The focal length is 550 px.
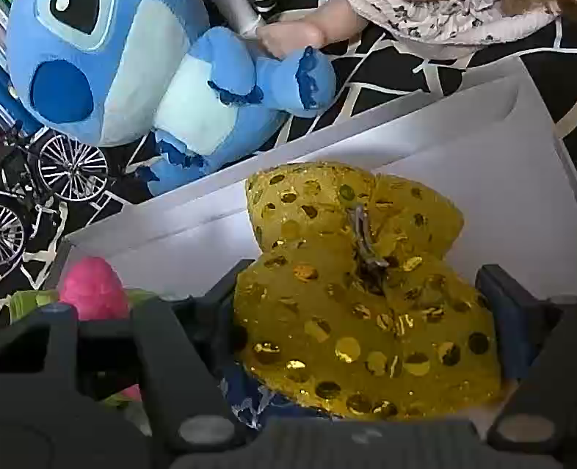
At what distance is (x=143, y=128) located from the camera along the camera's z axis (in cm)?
32.8

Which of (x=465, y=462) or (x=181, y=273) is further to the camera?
(x=181, y=273)

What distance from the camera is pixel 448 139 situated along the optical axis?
0.25 meters

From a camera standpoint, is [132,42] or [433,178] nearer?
[433,178]

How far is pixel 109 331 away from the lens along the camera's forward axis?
9.7 centimetres

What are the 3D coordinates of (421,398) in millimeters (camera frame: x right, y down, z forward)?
(30, 40, 124)

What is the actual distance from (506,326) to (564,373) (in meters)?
0.05

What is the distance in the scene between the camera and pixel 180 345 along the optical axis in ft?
0.30

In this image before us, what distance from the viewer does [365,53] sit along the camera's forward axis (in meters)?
0.34

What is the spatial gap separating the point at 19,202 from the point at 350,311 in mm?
413

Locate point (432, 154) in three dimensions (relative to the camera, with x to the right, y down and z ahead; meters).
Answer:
(0.068, -0.038, 0.252)

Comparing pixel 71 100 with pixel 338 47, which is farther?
pixel 338 47

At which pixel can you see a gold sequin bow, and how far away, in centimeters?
(368, 305), 13.9 centimeters

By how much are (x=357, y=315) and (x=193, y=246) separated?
19.2 cm

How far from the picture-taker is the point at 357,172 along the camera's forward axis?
0.622ft

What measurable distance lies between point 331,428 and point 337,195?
0.12 meters

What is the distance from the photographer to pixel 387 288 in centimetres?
14.4

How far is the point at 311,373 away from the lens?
127mm
